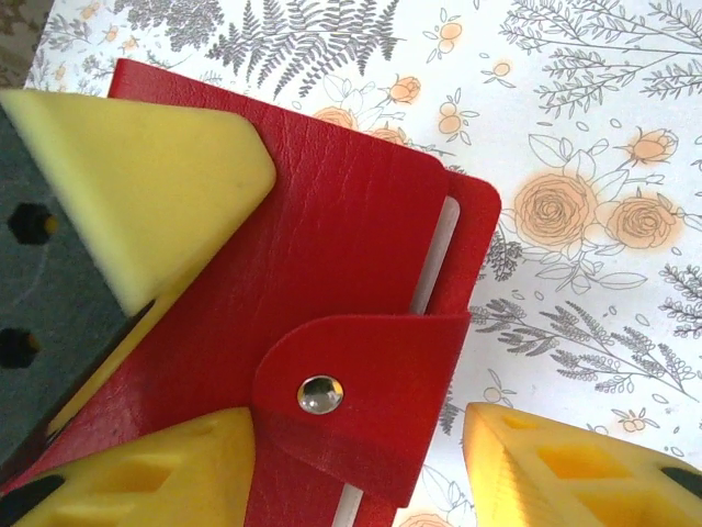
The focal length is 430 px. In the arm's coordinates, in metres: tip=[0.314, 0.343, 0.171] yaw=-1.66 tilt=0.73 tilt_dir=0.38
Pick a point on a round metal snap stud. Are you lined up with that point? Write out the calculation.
Round metal snap stud: at (319, 393)
Spot straight below the gripper: (359, 426)
Offset right in the image ≈ -0.005 m
Offset up in the image ≈ 0.008 m
Image right, in the arm's axes = (cos(yaw), sin(yaw)) = (cos(-1.66), sin(-1.66)) = (-0.089, -0.996)
Image up, in the arm's axes = (-sin(yaw), cos(yaw)) = (0.996, -0.089)
Move = offset right · image right + offset up · image up = -0.005 · (-0.089, -0.996) + 0.008 · (0.996, -0.089) = (0.008, 0.004) m
New position = tip + move = (0.314, 0.343) + (0.008, 0.004) = (0.322, 0.347) m
Length of the move = √(0.008² + 0.004²) = 0.009 m
Lined up (within 0.02 m)? 0.009 < 0.02, so yes
